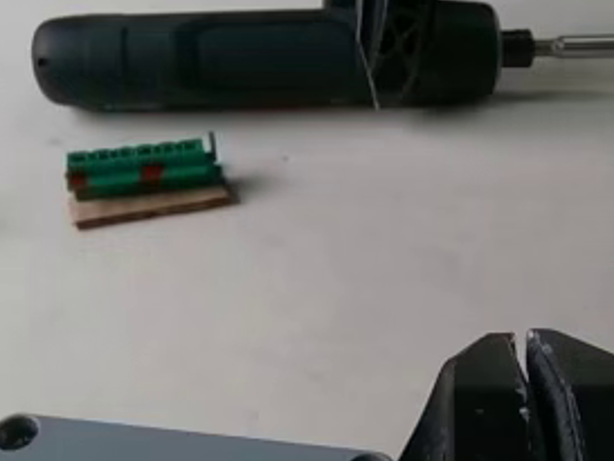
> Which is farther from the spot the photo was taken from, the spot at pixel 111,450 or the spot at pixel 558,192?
The spot at pixel 558,192.
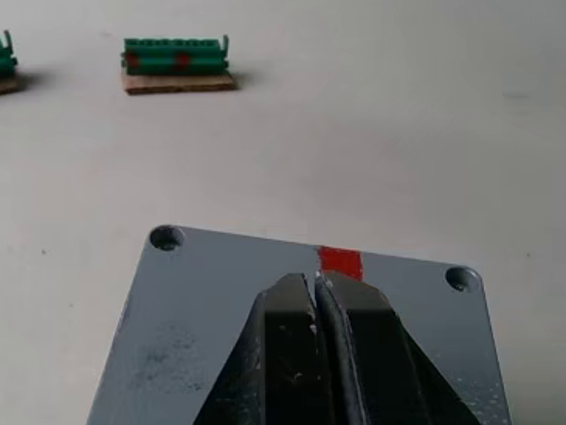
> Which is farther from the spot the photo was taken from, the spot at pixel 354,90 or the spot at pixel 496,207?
The spot at pixel 354,90.
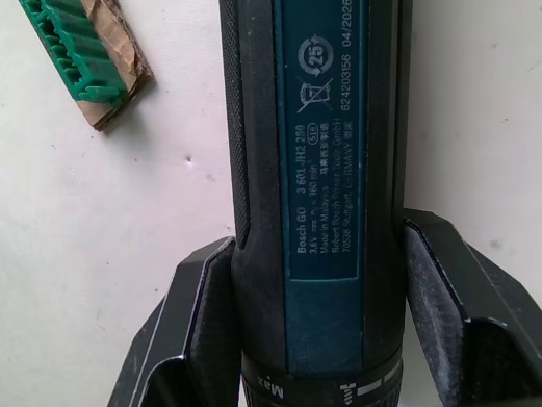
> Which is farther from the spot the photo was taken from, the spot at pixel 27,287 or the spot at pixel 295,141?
The spot at pixel 27,287.
